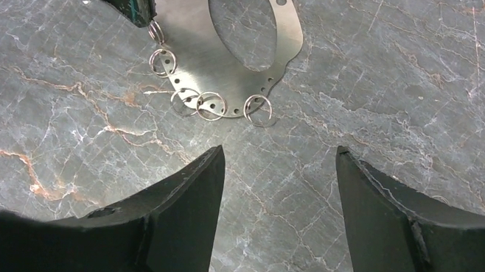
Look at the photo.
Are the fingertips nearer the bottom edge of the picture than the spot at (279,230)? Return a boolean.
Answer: False.
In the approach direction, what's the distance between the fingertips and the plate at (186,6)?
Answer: 16.6 cm.
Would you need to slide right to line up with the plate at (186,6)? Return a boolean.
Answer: False
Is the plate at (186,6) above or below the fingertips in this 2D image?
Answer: Above.
